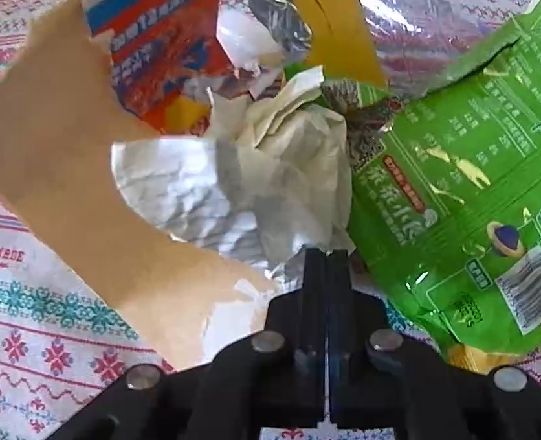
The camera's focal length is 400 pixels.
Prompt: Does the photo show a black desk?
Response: no

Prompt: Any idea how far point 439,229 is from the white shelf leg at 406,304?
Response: can't see any white shelf leg

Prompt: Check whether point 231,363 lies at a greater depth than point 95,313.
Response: no

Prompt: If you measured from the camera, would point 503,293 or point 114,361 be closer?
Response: point 503,293

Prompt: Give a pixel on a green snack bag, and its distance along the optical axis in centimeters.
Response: 505,170, 13.4 cm

